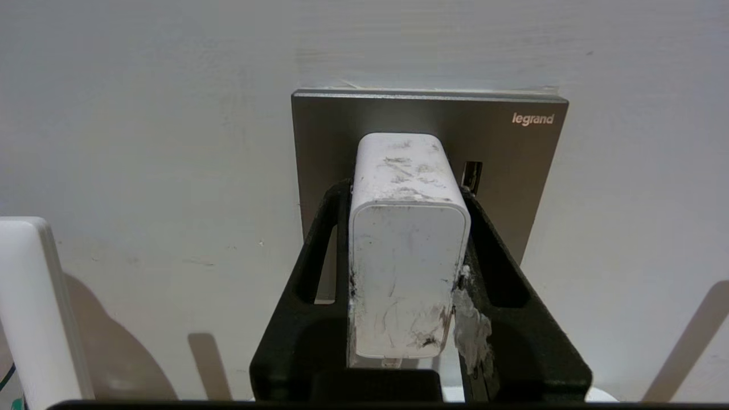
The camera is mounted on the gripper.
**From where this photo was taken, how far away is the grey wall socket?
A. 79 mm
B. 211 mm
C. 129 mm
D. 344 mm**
C

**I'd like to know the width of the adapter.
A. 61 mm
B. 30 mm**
B

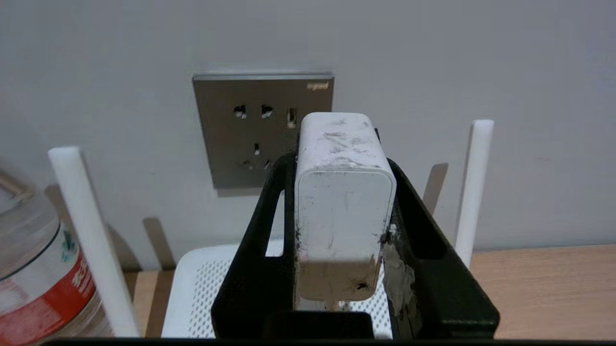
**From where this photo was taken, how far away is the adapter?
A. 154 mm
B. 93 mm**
B

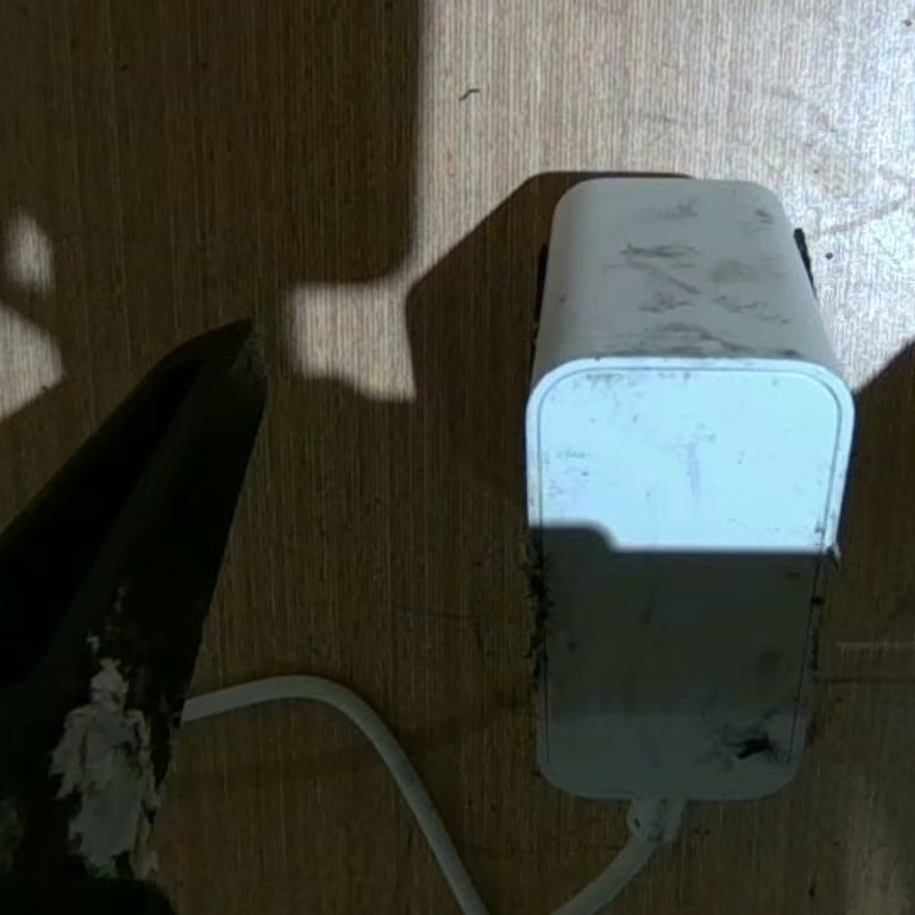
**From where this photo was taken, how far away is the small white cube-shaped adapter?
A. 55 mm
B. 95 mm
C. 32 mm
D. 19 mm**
B

